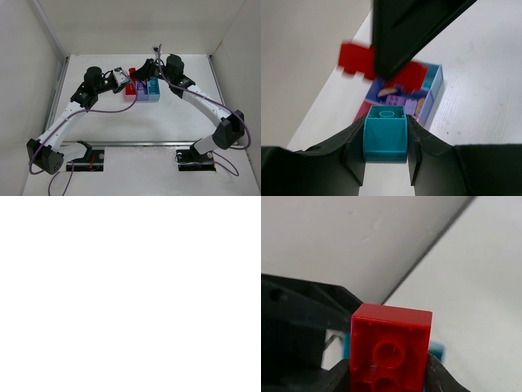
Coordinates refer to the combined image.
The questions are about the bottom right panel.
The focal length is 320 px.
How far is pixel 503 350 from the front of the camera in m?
0.470

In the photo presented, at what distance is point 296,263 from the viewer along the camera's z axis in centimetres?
72.0

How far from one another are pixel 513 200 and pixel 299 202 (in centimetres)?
42.2

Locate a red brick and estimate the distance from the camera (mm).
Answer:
(387, 377), 126 mm

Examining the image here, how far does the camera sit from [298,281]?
21.3cm

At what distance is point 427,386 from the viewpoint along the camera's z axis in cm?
11.6

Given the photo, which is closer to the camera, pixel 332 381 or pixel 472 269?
pixel 332 381

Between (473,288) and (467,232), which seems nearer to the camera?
(473,288)

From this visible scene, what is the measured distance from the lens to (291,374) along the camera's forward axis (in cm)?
19.7

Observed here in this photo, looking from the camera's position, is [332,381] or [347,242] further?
[347,242]

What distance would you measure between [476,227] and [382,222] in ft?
0.726

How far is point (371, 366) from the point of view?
130 millimetres

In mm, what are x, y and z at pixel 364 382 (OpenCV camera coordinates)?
(-11, 37, 129)

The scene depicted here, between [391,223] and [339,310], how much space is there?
58.6 cm

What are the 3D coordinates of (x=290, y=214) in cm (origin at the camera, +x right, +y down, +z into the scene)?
(-20.6, -16.1, 66.5)

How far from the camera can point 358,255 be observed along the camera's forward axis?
76.5 centimetres

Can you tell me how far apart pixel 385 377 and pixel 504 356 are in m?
0.383

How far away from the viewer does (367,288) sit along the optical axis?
82.0cm
